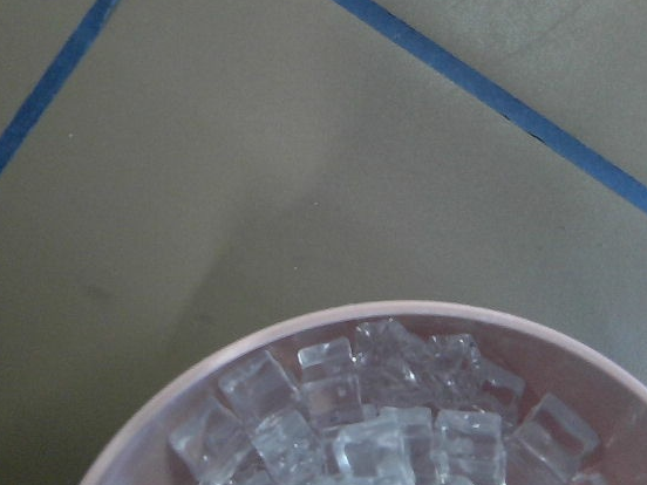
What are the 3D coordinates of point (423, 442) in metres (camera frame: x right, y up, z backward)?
(0.035, -0.070, -0.191)

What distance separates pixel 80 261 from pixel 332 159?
0.396 feet

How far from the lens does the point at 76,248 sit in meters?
0.240

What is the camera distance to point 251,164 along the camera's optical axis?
0.242 m

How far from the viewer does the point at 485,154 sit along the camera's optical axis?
0.244 metres

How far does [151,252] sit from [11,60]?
0.106 m

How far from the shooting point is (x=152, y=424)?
0.564 ft

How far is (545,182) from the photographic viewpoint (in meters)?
0.245

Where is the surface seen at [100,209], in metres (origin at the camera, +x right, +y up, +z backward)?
(-0.099, 0.015, -0.240)

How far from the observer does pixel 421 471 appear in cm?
18.8

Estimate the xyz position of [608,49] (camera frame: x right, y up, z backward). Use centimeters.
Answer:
(13.0, 8.8, -24.5)

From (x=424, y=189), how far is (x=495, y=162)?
0.112 feet

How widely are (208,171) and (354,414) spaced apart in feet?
0.398

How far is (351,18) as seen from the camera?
0.241 m

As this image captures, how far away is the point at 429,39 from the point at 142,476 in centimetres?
21.1

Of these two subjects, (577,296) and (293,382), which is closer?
(293,382)

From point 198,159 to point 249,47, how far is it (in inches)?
2.18

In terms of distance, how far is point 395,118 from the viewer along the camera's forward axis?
0.797ft

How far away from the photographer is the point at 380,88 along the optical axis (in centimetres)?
24.2
